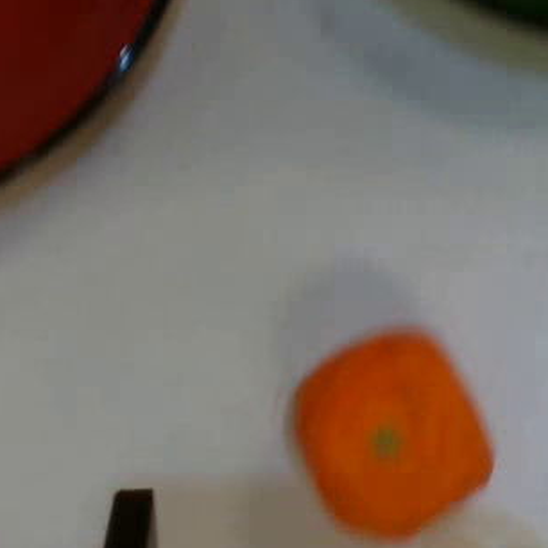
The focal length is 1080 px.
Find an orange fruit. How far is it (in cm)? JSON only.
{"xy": [389, 427], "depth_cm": 32.2}
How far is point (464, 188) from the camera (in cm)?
36.6
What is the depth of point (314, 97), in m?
0.379
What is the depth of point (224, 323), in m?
0.375
